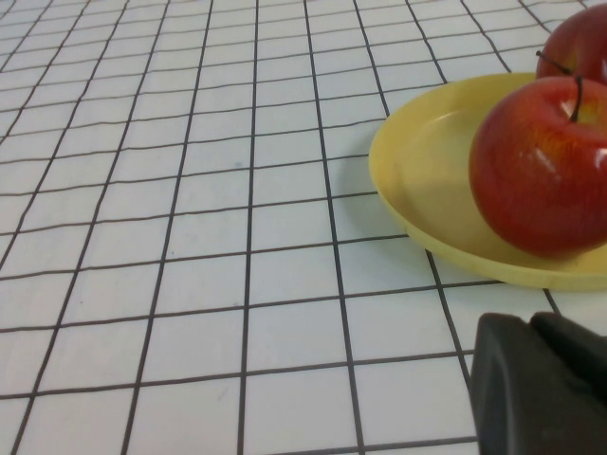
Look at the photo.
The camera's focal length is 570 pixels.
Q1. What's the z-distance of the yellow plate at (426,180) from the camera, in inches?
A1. 13.3 inches

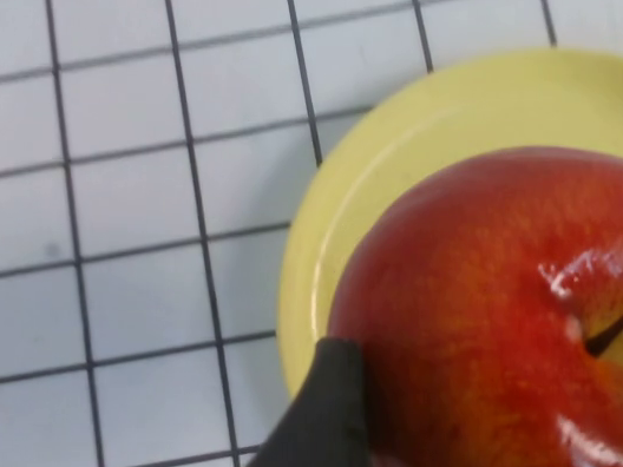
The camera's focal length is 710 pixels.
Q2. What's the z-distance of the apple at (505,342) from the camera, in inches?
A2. 3.6 inches

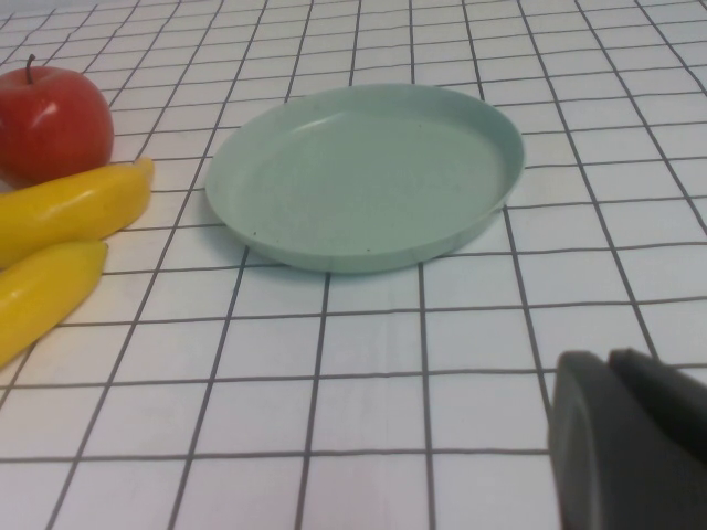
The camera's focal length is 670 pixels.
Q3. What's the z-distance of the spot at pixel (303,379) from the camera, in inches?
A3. 12.0 inches

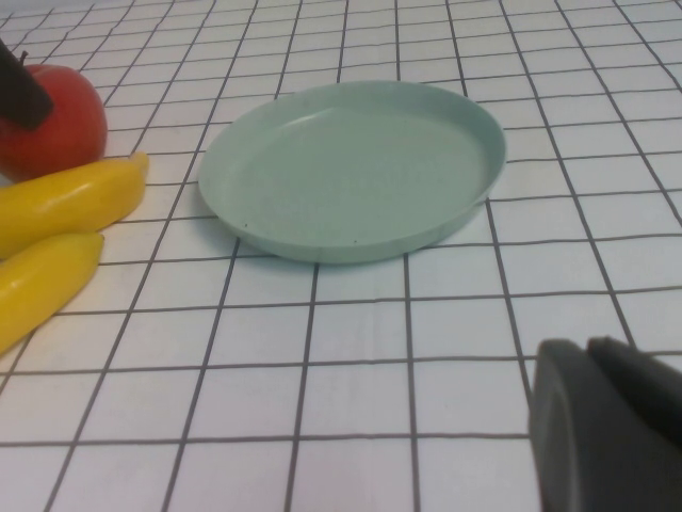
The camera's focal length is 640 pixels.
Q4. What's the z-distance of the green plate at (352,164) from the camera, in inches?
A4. 16.9 inches

